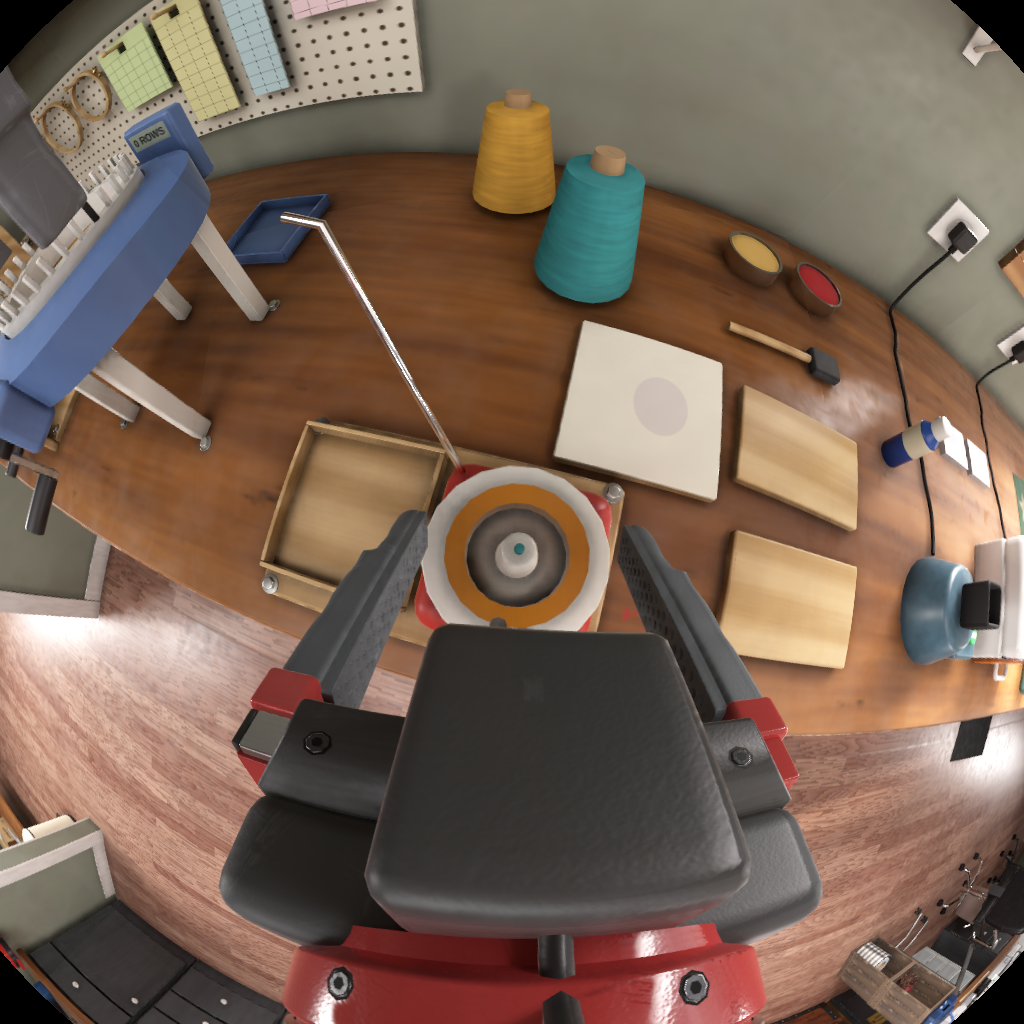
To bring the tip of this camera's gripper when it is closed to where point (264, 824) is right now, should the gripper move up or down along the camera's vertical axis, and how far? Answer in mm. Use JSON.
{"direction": "down", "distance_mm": 31}

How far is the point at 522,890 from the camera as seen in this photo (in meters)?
0.02

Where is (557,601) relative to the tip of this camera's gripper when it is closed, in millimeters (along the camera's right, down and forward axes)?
(17, 33, 24)

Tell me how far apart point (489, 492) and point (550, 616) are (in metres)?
0.07

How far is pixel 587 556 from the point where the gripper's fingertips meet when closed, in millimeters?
45

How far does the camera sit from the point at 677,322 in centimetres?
35.4

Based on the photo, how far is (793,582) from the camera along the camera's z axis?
0.29 m

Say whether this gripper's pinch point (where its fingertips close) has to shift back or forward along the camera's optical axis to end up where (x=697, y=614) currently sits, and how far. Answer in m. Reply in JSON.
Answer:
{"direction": "back", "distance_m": 0.063}

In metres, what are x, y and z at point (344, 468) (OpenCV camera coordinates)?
(-0.131, -0.034, 0.298)

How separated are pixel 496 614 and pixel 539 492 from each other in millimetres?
64

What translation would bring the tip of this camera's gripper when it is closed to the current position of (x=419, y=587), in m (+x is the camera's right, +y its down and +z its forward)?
(-0.056, 0.031, 0.049)

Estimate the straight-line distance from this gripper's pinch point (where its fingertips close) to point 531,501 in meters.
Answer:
0.04

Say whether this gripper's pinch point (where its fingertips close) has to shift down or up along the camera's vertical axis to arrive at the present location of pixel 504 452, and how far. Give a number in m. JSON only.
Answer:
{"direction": "up", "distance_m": 0.057}

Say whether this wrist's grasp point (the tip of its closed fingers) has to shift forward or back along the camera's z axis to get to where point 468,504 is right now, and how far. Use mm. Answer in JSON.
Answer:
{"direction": "forward", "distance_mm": 34}

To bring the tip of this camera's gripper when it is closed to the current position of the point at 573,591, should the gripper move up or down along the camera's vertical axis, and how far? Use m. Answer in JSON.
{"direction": "down", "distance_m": 0.029}

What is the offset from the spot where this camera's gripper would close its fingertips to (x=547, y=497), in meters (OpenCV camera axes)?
(0.013, -0.017, 0.035)

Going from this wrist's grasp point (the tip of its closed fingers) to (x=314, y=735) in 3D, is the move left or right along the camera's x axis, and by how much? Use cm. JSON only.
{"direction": "left", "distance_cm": 3.6}

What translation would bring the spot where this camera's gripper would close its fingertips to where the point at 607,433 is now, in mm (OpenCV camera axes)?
(70, -72, 143)

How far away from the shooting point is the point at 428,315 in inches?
13.65

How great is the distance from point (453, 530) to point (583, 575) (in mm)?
68
